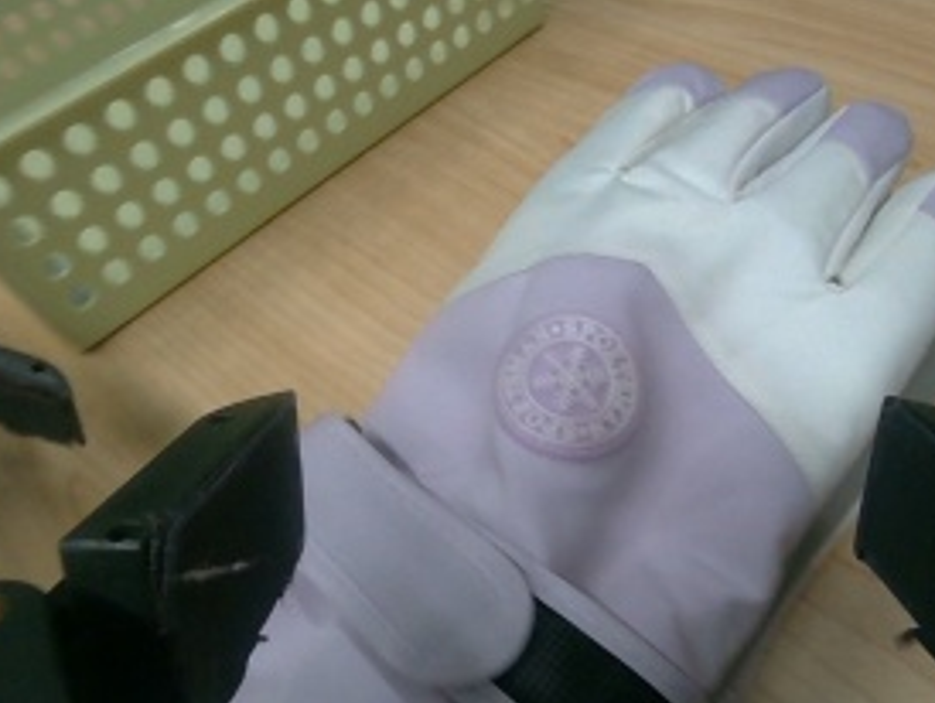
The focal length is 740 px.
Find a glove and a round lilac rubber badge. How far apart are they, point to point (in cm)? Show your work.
Glove: at (571, 489), depth ≈ 13.5 cm
Round lilac rubber badge: at (564, 366), depth ≈ 14.1 cm
Difference across the image ≈ 2.3 cm
Depth difference = 14.1 − 13.5 = 0.6 cm
Straight-line distance = √(difference across the image² + depth difference²) = √(2.3² + 0.6²) = 2.4 cm
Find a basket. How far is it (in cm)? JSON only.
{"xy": [100, 127], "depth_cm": 23.3}
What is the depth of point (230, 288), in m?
0.284
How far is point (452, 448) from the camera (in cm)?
15.4
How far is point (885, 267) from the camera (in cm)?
15.7
